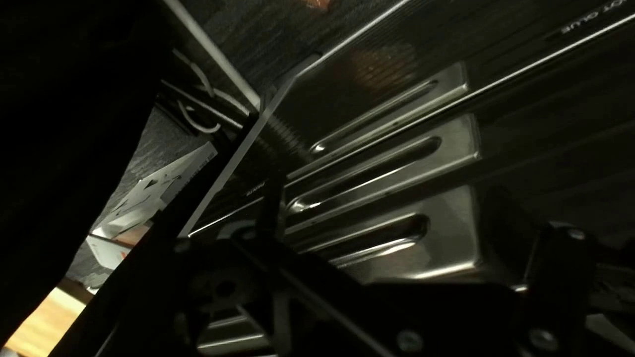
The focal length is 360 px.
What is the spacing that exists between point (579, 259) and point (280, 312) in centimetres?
8.0

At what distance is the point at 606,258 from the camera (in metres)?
0.11

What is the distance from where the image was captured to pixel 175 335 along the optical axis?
0.250 ft

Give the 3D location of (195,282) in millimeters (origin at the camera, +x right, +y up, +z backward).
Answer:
(-34, -28, -100)

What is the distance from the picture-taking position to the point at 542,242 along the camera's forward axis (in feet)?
0.36

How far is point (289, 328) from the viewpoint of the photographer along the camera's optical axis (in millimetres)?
100

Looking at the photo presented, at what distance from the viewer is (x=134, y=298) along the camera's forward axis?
8.6 cm

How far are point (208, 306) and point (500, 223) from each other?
11.2cm

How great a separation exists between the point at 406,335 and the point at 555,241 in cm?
6.6

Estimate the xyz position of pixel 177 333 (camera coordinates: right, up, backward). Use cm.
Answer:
(-3.0, -3.2, -7.7)

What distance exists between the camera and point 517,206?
13.3cm

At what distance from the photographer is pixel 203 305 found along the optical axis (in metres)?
0.11

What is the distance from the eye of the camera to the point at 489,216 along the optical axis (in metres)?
0.15

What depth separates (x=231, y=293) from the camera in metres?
0.12

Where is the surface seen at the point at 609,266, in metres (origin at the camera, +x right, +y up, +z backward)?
(0.089, -0.027, -0.112)
